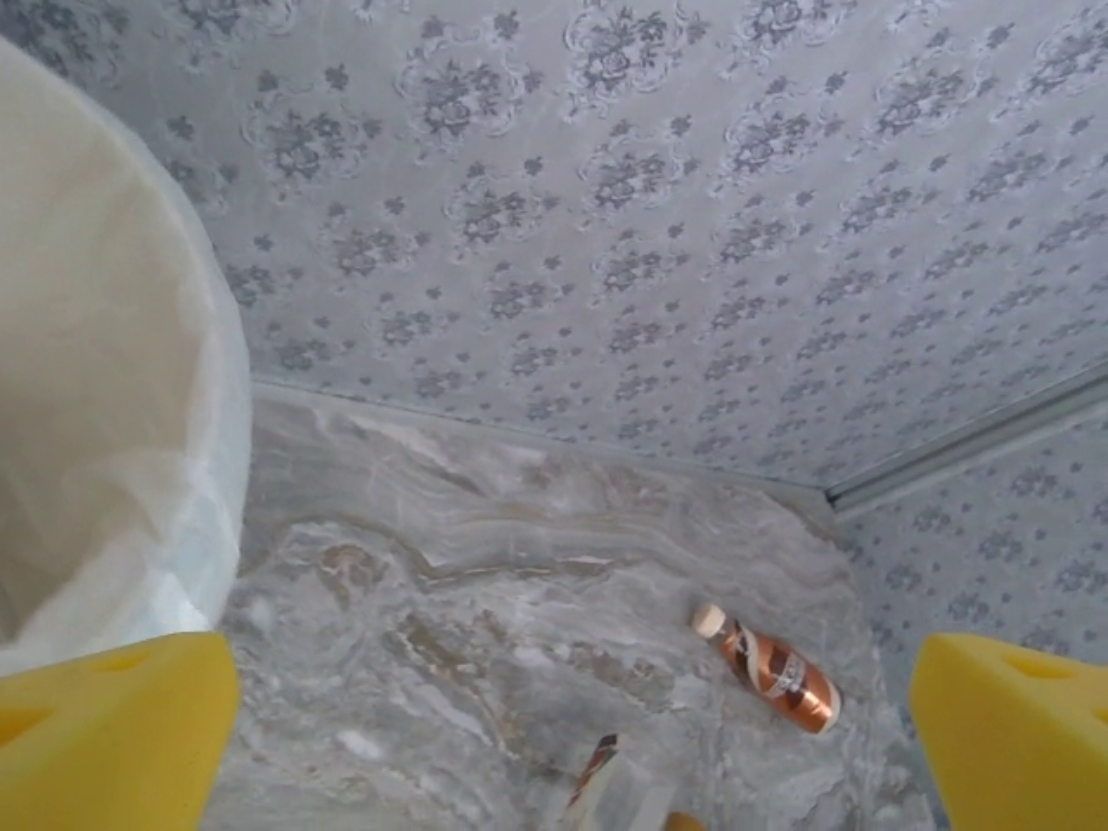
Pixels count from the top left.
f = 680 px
Is the bottle @ (767, 665)'s width under 1 inch? True or false?
Answer:
False
I'd like the real length of the bottle @ (767, 665), please.
Answer:
6.6 inches
